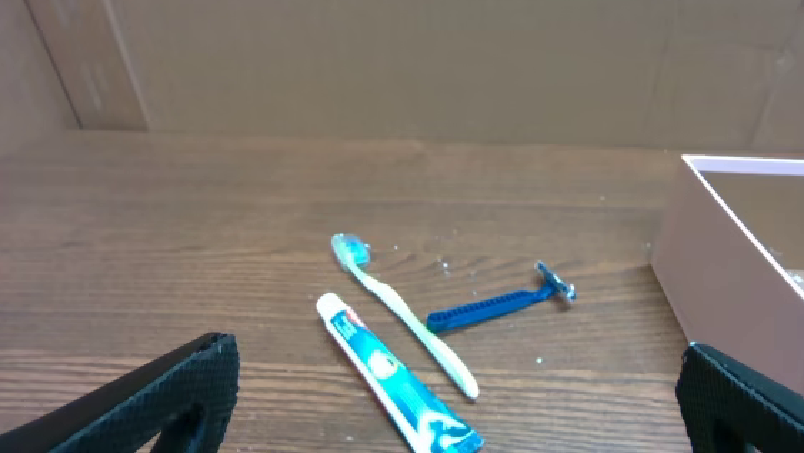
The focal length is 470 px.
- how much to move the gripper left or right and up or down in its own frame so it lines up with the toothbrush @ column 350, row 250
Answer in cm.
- Left: 8.7 centimeters and down: 13.6 centimeters.
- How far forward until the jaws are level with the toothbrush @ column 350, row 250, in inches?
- 10.0 inches.
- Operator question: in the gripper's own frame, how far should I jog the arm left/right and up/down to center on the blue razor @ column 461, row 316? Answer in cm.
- Right: 0.4 centimeters and down: 14.6 centimeters.
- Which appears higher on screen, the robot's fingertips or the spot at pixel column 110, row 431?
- The robot's fingertips.
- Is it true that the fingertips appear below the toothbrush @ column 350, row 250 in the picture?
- Yes.
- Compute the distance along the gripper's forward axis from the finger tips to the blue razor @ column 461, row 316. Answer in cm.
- 18.5 centimeters.
